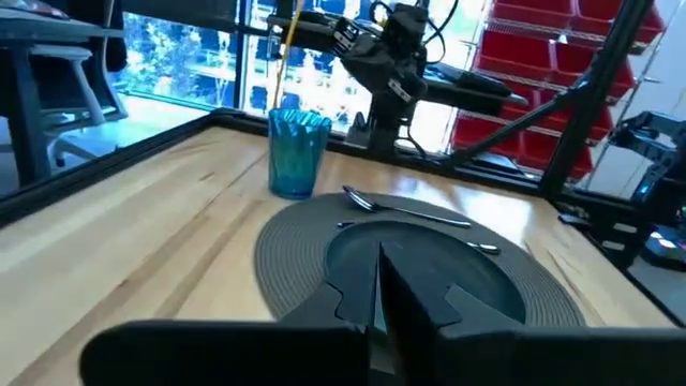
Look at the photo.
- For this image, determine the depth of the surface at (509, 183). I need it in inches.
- 30.0 in.
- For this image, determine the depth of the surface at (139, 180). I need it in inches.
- 19.0 in.
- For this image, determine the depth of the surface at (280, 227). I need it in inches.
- 17.1 in.
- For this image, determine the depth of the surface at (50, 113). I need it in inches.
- 63.7 in.
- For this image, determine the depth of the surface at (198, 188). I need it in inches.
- 19.4 in.
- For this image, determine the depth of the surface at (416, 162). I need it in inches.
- 30.4 in.
